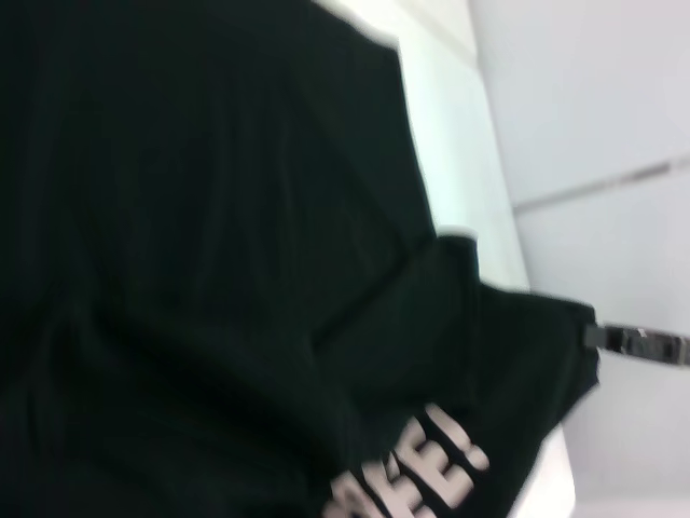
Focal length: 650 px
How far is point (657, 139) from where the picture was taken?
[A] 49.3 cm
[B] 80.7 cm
[B]
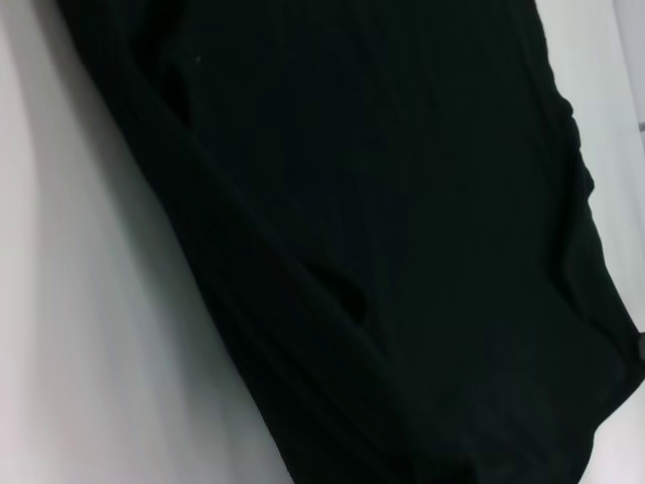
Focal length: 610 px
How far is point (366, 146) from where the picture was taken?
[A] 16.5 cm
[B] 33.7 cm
[B]
